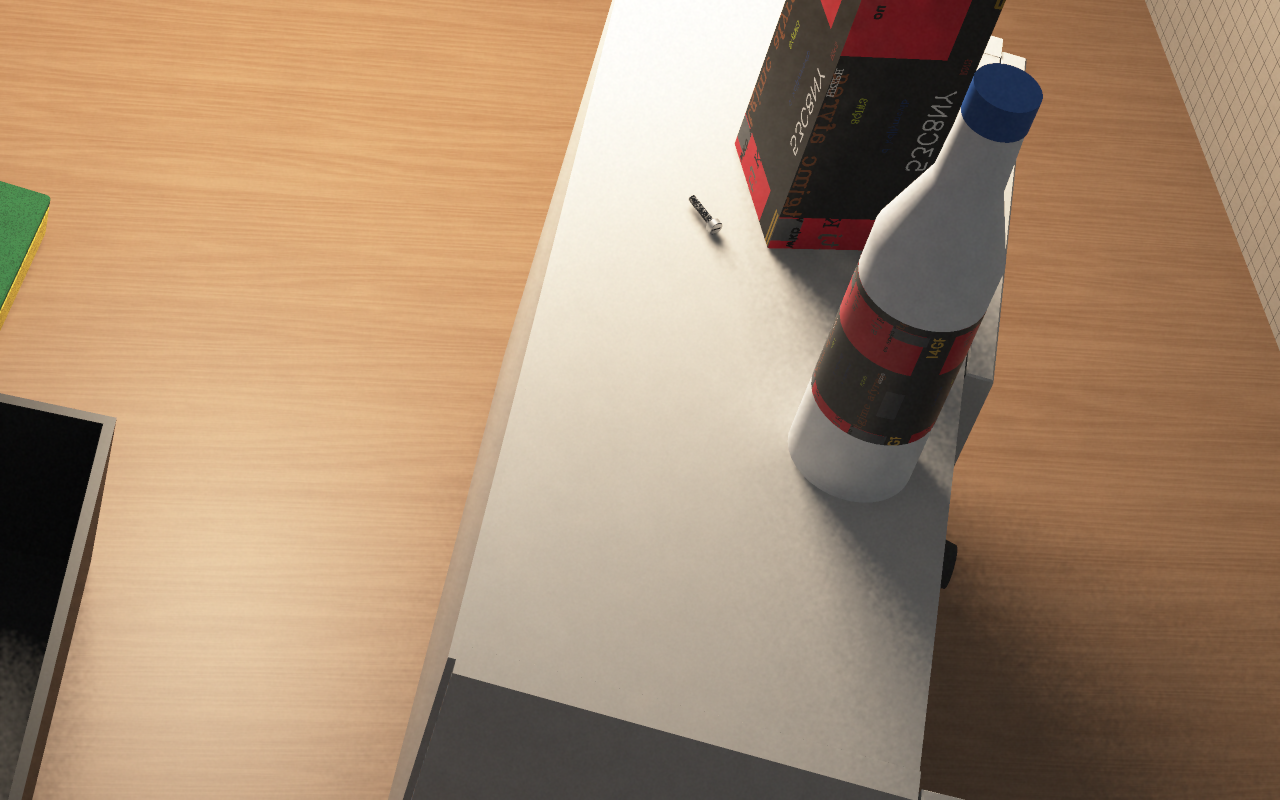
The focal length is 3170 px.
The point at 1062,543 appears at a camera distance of 6.3 feet.
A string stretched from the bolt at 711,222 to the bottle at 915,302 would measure 0.7 feet.
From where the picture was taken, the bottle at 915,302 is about 4.5 feet away.
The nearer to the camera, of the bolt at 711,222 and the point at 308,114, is the bolt at 711,222.
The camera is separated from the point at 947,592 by 6.2 feet.
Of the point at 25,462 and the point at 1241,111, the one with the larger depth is the point at 1241,111.
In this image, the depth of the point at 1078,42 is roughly 7.4 feet.
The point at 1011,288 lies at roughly 6.8 feet from the camera.
